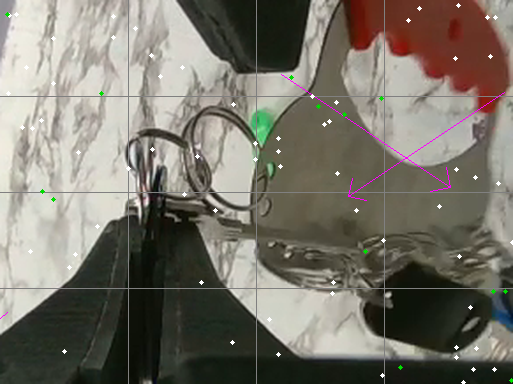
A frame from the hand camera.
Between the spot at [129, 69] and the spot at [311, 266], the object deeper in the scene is the spot at [129, 69].
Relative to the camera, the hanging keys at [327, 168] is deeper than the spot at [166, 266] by 4.8 cm.
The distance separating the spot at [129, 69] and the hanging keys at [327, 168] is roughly 39.1 cm.
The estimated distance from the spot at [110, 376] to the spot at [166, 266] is 3.8 cm.
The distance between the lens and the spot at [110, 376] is 7.9 cm.
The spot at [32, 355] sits 7.7 cm from the camera.
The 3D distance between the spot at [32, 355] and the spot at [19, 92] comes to 60.6 cm.
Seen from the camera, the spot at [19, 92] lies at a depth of 63.8 cm.
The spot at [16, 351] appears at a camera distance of 7.9 cm.
